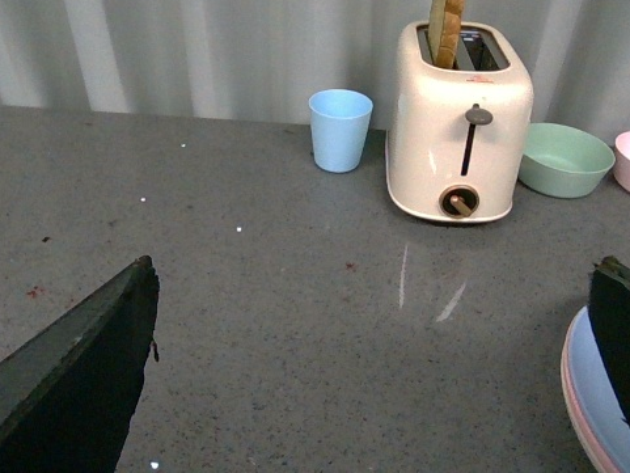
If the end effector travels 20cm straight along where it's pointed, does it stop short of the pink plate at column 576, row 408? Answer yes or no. No.
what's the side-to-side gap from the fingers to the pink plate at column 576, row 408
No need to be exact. From here, 16cm to the right.
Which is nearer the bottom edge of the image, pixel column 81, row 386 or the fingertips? Pixel column 81, row 386 is nearer the bottom of the image than the fingertips.
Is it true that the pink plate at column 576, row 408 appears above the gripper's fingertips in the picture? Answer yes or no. No.
